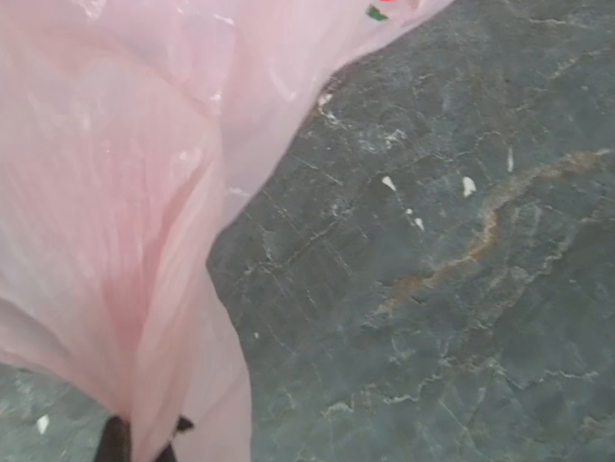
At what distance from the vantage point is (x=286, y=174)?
26.1cm

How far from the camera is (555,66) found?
0.348 metres

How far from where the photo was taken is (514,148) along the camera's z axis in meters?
0.326

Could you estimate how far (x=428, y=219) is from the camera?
0.295 meters

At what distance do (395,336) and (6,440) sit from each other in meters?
0.184

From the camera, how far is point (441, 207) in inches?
11.78

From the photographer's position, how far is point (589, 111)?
0.354m

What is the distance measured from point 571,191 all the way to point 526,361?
0.312 feet

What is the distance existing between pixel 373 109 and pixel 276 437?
0.535ft

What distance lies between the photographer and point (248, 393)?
9.19 inches

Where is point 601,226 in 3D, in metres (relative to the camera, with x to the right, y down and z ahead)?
(0.152, -0.007, 0.344)

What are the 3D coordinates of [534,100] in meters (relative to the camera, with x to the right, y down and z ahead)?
(0.123, -0.073, 0.337)

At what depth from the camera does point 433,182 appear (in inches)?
11.78

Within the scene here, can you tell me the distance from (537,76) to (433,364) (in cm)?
17.3

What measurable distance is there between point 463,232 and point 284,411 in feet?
0.430

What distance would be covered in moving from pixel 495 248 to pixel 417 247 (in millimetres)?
46

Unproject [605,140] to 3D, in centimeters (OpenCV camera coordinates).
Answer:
(16.3, -5.3, 35.5)

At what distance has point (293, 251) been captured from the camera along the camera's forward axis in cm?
25.7
